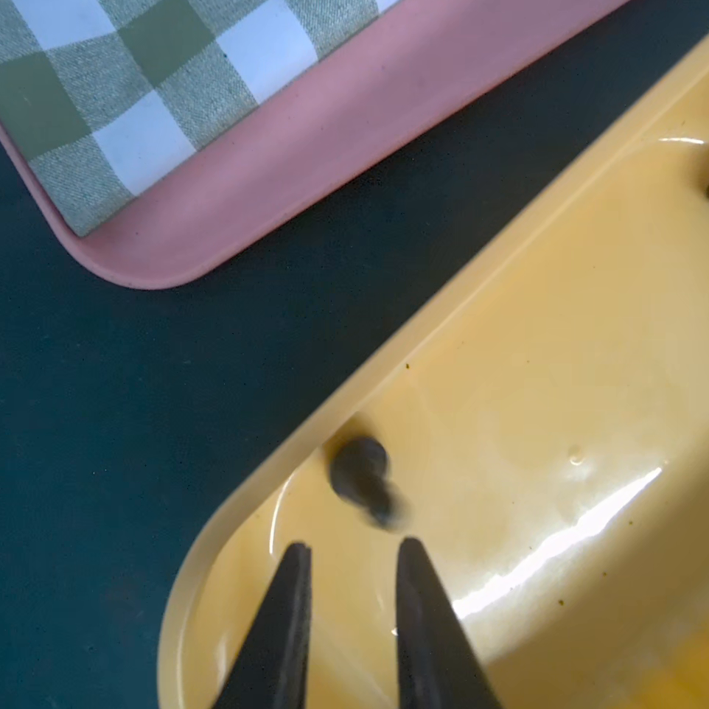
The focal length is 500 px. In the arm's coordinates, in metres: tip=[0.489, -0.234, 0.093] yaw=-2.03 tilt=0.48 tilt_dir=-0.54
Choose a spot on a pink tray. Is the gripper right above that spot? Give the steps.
Pink tray: at (342, 150)
Going straight down, the gripper lands at: (343, 464)
Error right in the picture ≈ -0.001 m
Error up in the picture ≈ 0.097 m
Picture right, in the arm's axes = (cos(yaw), sin(yaw)) = (cos(-2.03), sin(-2.03)) = (-0.443, -0.896)
Picture up, in the arm's axes = (-sin(yaw), cos(yaw)) = (0.896, -0.443)
Move = error right · picture right + error up · picture up = -0.001 · (-0.443, -0.896) + 0.097 · (0.896, -0.443) = (0.087, -0.042) m
Goal = tip + move = (0.489, -0.234) + (0.087, -0.042) = (0.576, -0.276) m
Distance to move = √(0.087² + (-0.042)²) = 0.097 m
Lined up (within 0.02 m)? 0.097 ≥ 0.02, so no
